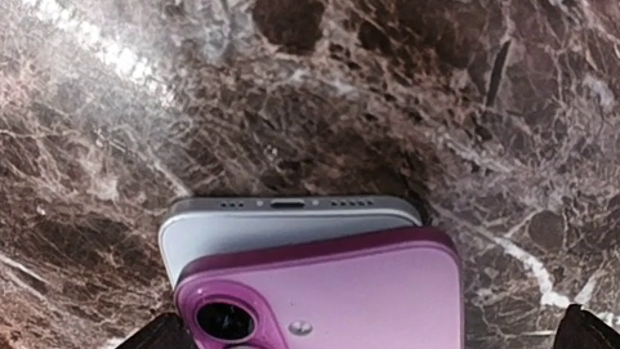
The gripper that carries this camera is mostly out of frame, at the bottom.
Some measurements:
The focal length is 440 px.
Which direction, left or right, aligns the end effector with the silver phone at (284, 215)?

left

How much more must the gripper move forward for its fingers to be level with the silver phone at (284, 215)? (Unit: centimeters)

2 cm

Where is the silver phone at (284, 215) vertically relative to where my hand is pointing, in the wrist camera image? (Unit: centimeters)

up by 2 cm

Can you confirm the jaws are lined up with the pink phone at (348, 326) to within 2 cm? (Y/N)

Y

